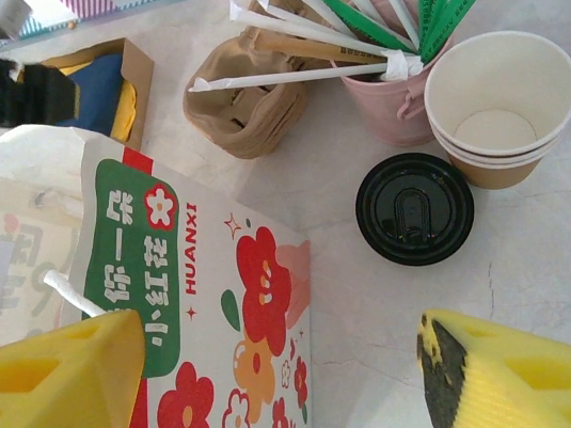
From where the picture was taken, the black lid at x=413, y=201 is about 34.9 cm away.
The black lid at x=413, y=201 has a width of 9.0 cm.
